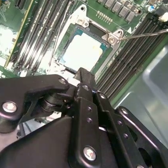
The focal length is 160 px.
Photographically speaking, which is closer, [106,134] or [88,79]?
[106,134]

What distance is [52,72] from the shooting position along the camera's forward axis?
230 millimetres

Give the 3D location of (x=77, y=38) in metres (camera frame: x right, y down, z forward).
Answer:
(-0.008, -0.059, 0.201)

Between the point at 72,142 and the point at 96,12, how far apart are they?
0.566ft

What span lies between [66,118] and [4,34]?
6.75 inches

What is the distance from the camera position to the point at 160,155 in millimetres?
92

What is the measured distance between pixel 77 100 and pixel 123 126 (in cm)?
3.2

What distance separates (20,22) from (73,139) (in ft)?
0.593

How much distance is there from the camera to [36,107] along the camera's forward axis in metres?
0.104

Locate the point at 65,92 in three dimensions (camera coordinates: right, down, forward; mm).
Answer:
(-14, 6, 111)

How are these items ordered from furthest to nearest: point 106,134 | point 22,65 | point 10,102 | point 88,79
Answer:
point 22,65 → point 88,79 → point 106,134 → point 10,102

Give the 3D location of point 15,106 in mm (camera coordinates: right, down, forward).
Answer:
(-31, 10, 68)

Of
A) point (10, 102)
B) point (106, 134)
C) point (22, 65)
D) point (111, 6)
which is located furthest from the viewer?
point (22, 65)

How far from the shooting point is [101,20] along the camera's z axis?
200mm

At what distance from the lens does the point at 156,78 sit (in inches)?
8.39

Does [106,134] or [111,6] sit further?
[111,6]

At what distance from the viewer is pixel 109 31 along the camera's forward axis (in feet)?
0.672

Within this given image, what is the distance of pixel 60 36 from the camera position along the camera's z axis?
205 mm

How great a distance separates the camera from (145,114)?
19.7 cm

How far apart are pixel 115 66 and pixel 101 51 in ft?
0.114

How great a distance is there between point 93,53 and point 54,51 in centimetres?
5.4

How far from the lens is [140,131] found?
0.107 metres

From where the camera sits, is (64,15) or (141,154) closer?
(141,154)
